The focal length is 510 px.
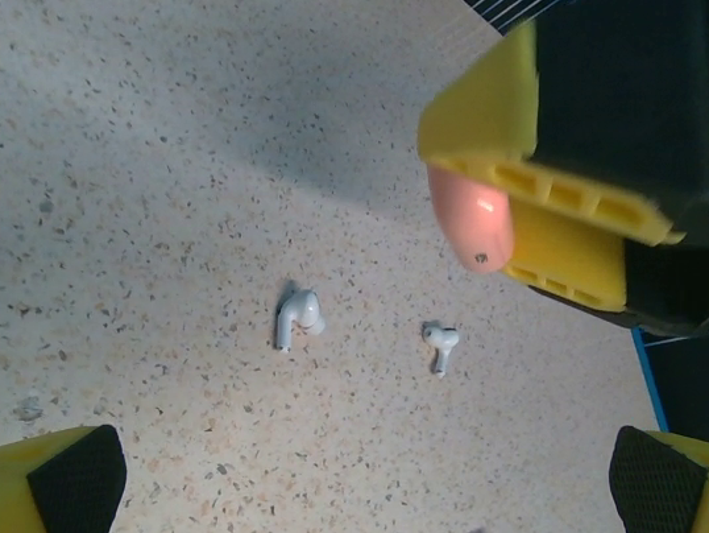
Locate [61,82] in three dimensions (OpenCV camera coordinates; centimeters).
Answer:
(-11.7, -7.3, 20.4)

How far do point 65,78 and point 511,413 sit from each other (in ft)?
1.099

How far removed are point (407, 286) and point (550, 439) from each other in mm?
183

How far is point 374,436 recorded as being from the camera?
26.5 cm

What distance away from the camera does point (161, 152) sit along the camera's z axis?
22.7 cm

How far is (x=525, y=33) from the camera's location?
11.7 centimetres

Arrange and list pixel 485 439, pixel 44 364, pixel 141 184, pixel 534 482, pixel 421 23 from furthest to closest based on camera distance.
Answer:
pixel 421 23 > pixel 534 482 > pixel 485 439 > pixel 141 184 > pixel 44 364

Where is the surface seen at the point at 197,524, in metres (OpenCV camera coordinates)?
(-0.058, 0.095, 0.187)

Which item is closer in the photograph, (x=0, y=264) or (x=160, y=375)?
(x=0, y=264)

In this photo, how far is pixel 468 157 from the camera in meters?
0.124

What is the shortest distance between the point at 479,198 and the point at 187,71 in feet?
0.594

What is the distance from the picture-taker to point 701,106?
9.9 centimetres

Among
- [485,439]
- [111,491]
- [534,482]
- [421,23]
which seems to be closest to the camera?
[111,491]

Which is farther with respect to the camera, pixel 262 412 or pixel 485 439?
pixel 485 439

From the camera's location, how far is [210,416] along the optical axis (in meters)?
0.204

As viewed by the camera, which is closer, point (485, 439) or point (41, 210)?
point (41, 210)

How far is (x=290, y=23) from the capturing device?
326 mm

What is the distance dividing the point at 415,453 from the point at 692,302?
0.558 feet

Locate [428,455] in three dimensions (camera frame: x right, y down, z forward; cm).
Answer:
(4.2, 10.7, 28.9)

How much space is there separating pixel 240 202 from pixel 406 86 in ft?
0.714

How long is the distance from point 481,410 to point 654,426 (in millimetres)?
364

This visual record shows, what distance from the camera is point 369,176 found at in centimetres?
33.5

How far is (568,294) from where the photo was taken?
7.05 inches
